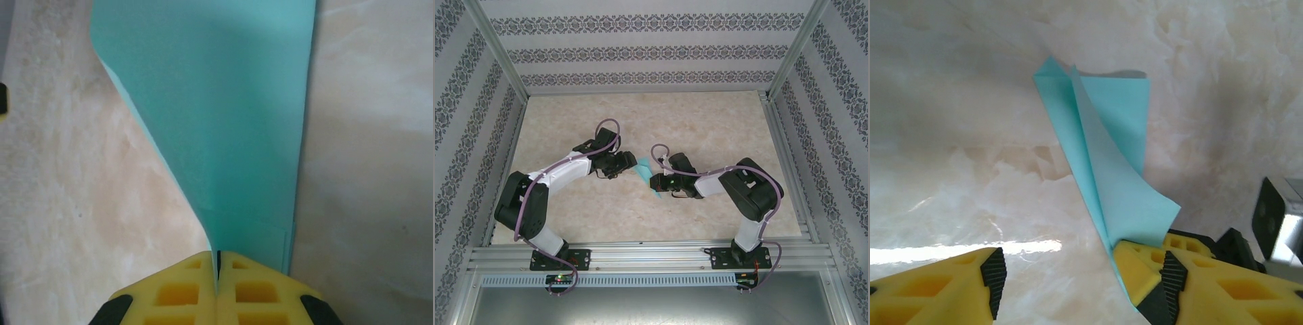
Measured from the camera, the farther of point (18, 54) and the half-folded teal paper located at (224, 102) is point (18, 54).
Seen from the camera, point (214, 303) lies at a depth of 6.0 cm.
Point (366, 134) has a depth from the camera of 7.2 cm.
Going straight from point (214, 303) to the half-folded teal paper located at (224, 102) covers 6.0 cm.
